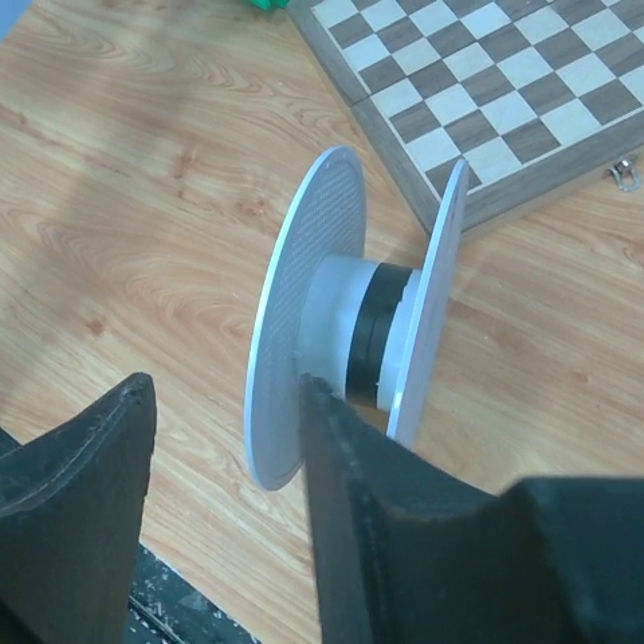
Is 2.8 inches more than the distance from the fingertips to the spool @ 307,309?
a) Yes
b) No
Answer: b) No
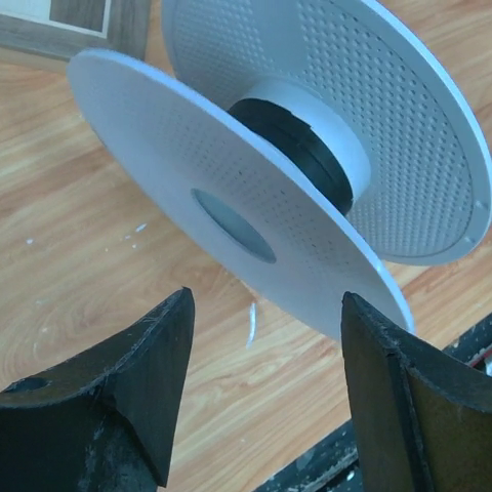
Is 4 inches more than the distance from the fingertips to the white spool @ 402,154?
a) No
b) Yes
Answer: b) Yes
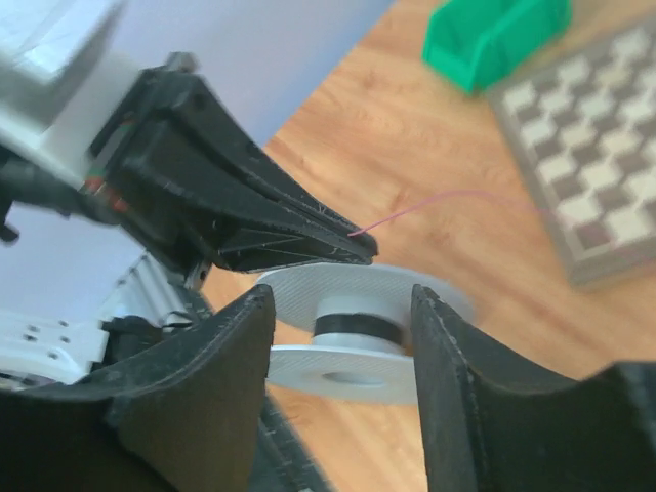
Is 10 inches more than the distance from the fingertips to the spool @ 335,374?
a) No
b) Yes
Answer: b) Yes
